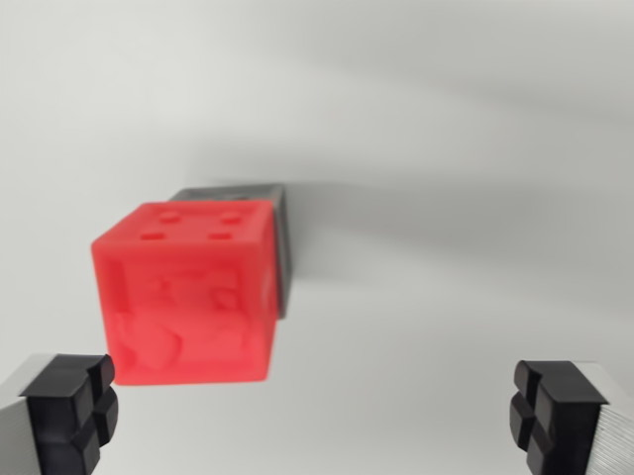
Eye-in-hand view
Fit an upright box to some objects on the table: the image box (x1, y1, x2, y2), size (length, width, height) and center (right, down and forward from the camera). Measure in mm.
- red cube: [92, 200, 279, 385], [56, 55, 106], [-43, 10, 222] mm

